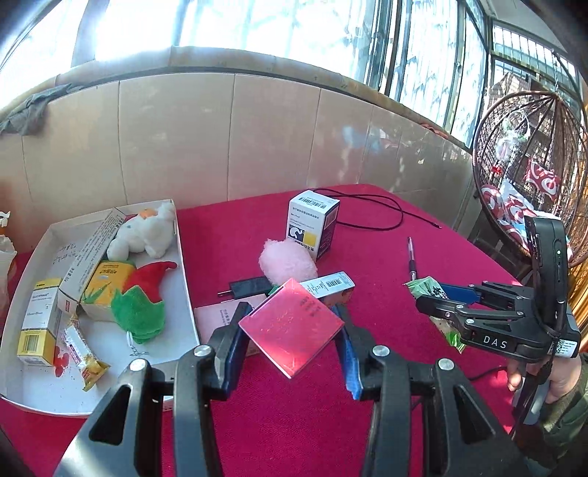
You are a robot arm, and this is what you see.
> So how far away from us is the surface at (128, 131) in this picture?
9.8 in.
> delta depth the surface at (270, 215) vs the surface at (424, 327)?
6.6 in.
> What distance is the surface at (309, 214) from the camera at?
10.8 in.
